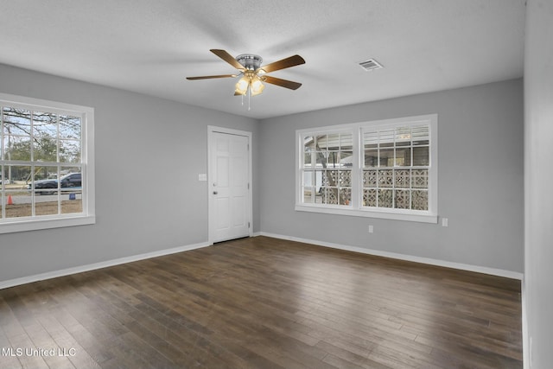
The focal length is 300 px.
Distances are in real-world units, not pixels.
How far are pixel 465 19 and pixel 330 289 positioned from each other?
2.90 m

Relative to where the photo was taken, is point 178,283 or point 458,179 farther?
point 458,179

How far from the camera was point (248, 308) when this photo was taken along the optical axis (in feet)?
9.87

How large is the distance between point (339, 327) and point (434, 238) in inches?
104

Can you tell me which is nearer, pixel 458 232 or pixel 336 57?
pixel 336 57

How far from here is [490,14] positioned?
2396mm

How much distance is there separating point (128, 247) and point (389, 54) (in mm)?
4368

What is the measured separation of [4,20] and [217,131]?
353cm

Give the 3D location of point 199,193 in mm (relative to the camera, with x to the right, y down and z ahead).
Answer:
(-1413, 158, 5555)

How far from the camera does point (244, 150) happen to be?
253 inches

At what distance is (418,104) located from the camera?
15.3ft

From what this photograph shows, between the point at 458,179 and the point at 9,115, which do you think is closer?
the point at 9,115

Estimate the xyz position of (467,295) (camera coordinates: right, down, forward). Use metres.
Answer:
(2.09, 1.21, 3.34)

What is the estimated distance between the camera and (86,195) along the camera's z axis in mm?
4191

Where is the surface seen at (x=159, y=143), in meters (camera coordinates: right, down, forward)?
(-1.92, -0.68, 4.97)

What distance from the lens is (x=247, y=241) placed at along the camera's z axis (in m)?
6.07

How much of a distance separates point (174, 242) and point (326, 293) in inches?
115

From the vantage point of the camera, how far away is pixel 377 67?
3.54 m

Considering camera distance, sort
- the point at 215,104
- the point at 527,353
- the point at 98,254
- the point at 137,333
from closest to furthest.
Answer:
the point at 527,353, the point at 137,333, the point at 98,254, the point at 215,104

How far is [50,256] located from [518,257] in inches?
236

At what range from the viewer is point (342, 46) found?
9.82 feet

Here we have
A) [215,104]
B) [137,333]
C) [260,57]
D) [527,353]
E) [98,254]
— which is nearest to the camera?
[527,353]

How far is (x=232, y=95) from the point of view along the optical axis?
187 inches
